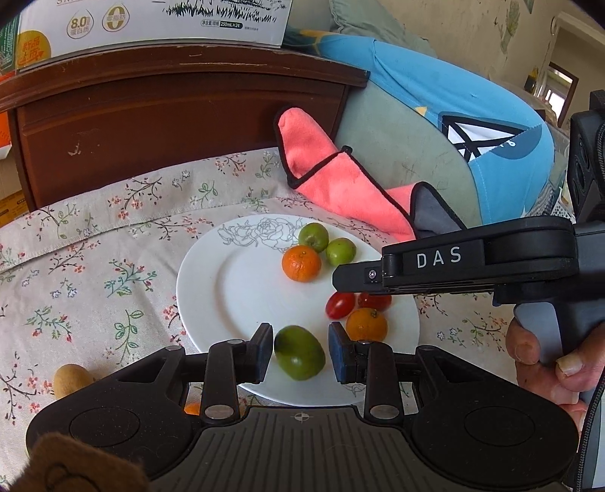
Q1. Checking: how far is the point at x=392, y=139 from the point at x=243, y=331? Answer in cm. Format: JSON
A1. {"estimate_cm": 33.7}

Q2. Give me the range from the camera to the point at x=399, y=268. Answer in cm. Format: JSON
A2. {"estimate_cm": 12.3}

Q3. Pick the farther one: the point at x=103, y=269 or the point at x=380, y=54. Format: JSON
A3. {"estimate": "point at x=380, y=54"}

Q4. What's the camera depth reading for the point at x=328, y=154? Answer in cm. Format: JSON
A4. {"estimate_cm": 36.2}

